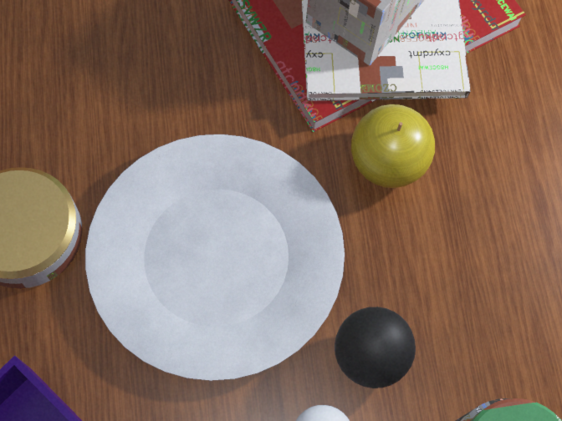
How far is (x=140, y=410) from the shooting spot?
2.117ft

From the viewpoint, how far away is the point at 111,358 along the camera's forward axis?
25.88 inches

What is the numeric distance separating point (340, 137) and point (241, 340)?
18.3 centimetres

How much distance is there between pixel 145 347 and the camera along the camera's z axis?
64.6 cm

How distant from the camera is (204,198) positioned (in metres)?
0.698

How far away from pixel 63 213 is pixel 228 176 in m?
0.127

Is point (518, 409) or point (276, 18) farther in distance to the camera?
point (276, 18)

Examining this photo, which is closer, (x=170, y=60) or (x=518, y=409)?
(x=518, y=409)

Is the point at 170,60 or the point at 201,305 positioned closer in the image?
the point at 201,305

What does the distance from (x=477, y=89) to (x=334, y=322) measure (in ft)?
0.755

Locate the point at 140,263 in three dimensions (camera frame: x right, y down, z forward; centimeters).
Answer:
(-10.4, 3.9, 67.7)

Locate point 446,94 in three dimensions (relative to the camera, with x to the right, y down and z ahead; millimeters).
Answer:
(131, -92, 716)

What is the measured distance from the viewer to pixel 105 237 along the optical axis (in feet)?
2.214

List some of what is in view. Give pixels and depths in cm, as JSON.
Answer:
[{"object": "can", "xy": [19, 227], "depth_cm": 65.3}, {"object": "plate", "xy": [215, 257], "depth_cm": 68.2}, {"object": "ball", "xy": [375, 347], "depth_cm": 60.9}]

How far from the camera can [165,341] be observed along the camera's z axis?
0.651 meters

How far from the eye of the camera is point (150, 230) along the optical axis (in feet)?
2.256

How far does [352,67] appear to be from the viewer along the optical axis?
2.335ft

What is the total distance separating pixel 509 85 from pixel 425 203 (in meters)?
0.129
